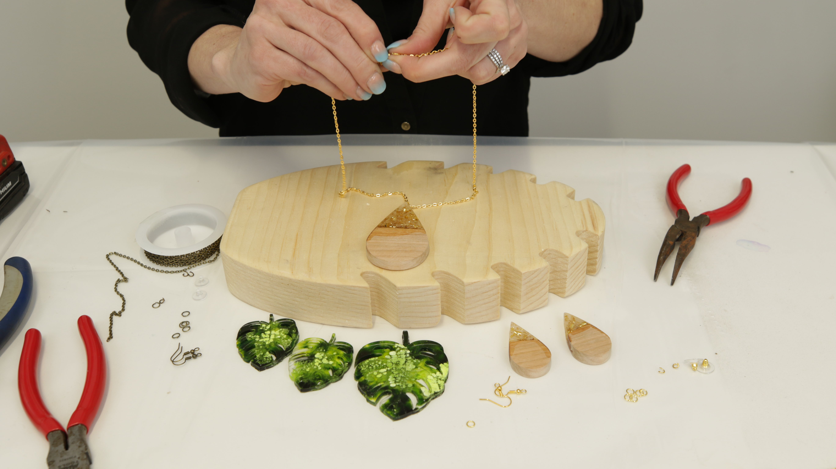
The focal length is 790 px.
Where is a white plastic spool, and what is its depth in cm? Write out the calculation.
Pixel: (180, 229)
Edges: (136, 239), (226, 220)
Size in pixels = √((226 − 136)² + (239 − 220)²) = 92 px
Physical size ≈ 8.4 cm
Distance = focal length × physical size / size in pixels = 790 × 8.4 / 92 = 72.1 cm
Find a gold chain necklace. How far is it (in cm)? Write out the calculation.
Pixel: (403, 221)
Edges: (391, 269), (428, 52)
Size in pixels = √((428 − 391)² + (269 − 52)²) = 220 px
Physical size ≈ 17.6 cm
Distance = focal length × physical size / size in pixels = 790 × 17.6 / 220 = 63.2 cm
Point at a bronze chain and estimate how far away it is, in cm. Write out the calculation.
Pixel: (163, 262)
Edges: (114, 291), (220, 243)
Size in pixels = √((220 − 114)² + (291 − 243)²) = 116 px
Physical size ≈ 10.1 cm
Distance = focal length × physical size / size in pixels = 790 × 10.1 / 116 = 68.8 cm
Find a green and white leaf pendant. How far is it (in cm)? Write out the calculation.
Pixel: (401, 374)
Edges: (354, 379), (449, 369)
Size in pixels = √((449 − 354)² + (379 − 369)²) = 96 px
Physical size ≈ 7.0 cm
Distance = focal length × physical size / size in pixels = 790 × 7.0 / 96 = 57.6 cm
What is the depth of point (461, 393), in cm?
56.9
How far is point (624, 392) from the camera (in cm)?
56.6
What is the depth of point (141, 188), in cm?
78.5
